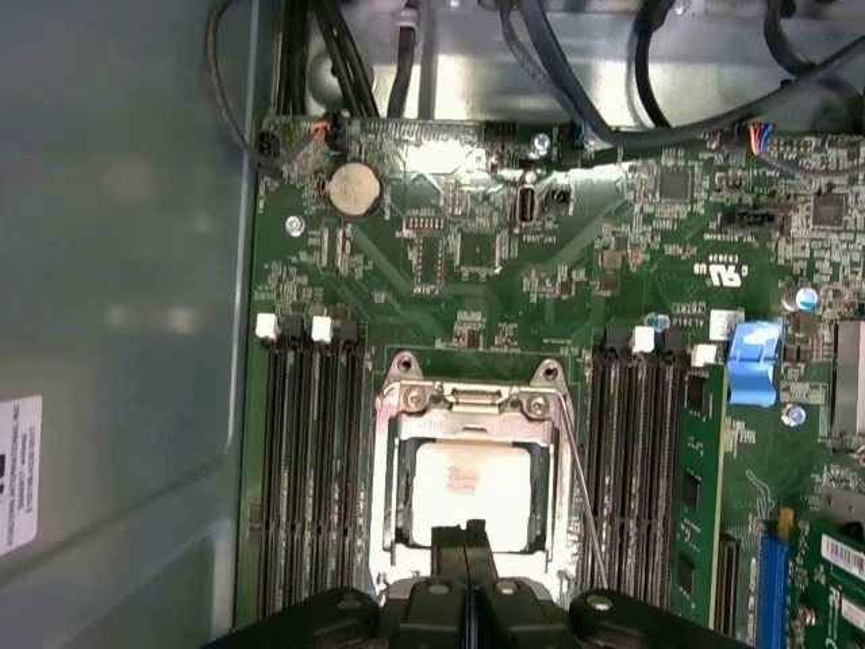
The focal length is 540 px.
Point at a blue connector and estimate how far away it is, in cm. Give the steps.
Pixel: (752, 357)
Edges: (749, 404), (757, 322)
Apparent size = √((757 - 749)² + (404 - 322)²) = 82 px
True size ≈ 3.0 cm
Depth = focal length × true size / apparent size = 540 × 3.0 / 82 = 19.8 cm
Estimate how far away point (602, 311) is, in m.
0.20
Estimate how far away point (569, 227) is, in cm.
20.6
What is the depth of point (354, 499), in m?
0.21
